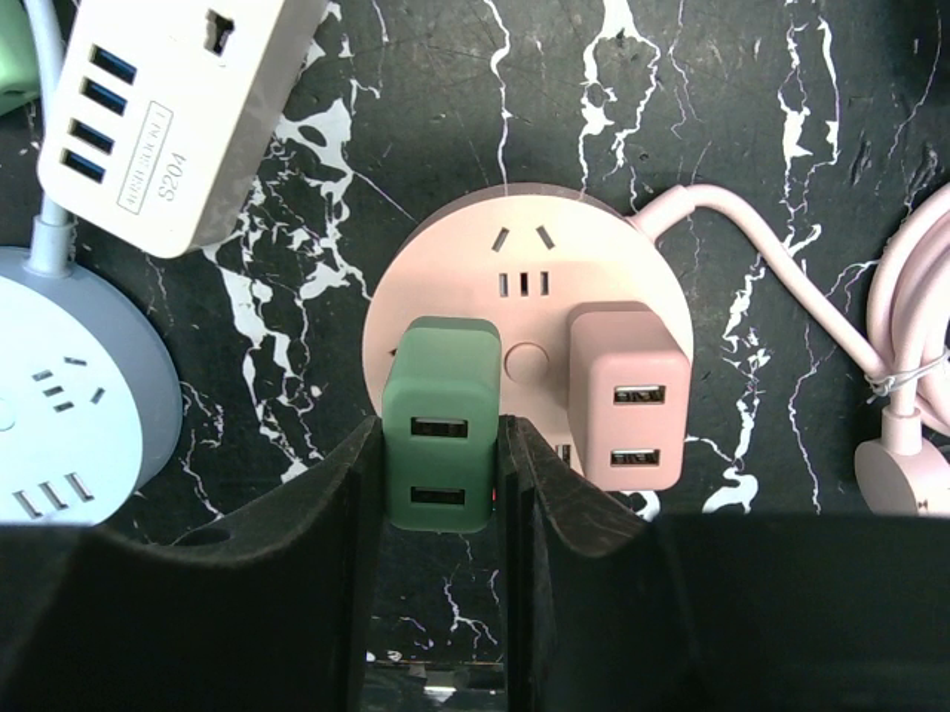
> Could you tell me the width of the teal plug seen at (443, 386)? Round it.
Just about 1 inch.
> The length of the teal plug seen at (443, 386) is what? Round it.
Roughly 2 inches at its longest.
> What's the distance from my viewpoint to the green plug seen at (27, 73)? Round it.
The green plug seen at (27, 73) sits about 7 inches away.
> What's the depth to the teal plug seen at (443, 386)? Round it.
The camera is 5 inches from the teal plug seen at (443, 386).
